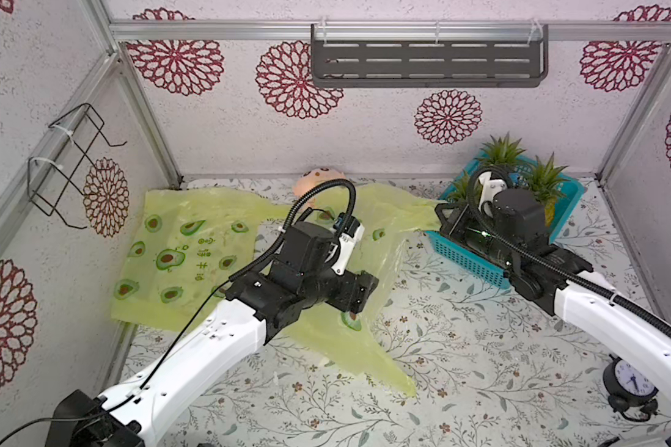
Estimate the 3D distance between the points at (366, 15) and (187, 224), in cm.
65.0
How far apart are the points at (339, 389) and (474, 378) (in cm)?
26.4
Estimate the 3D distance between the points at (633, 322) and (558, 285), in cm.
9.0
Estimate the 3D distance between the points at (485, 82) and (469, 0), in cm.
16.3
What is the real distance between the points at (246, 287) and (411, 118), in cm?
71.8
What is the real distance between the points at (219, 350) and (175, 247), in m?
0.663
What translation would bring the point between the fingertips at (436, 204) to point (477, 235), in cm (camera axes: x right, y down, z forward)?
4.8, 5.1, -11.3
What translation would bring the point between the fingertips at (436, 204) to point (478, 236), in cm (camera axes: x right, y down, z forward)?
4.9, 5.3, -11.4
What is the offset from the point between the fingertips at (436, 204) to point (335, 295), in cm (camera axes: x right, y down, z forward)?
-17.2, 14.6, -10.0
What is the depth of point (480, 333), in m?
0.951
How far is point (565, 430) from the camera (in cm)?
83.2
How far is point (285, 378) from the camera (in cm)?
89.2
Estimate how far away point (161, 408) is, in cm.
43.9
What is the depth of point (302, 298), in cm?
61.1
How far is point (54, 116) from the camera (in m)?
0.808
